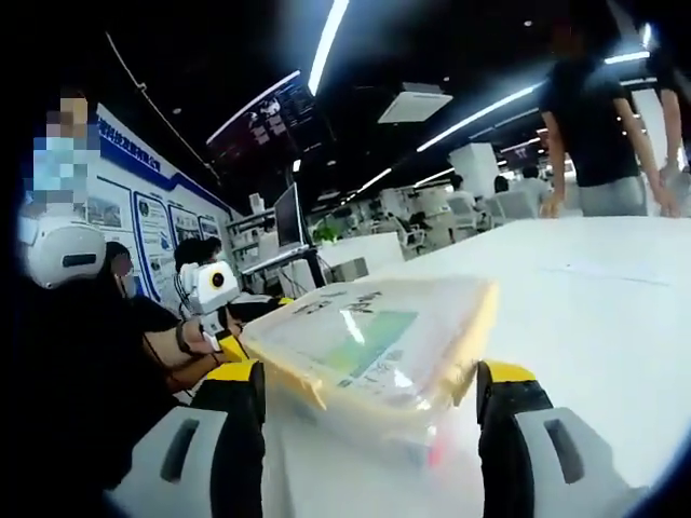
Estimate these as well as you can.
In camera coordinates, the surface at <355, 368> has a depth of 0.12 meters.
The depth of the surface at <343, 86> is 2.32 meters.
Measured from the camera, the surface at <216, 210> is 3.42 meters away.
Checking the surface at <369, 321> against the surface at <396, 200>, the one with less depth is the surface at <369, 321>.
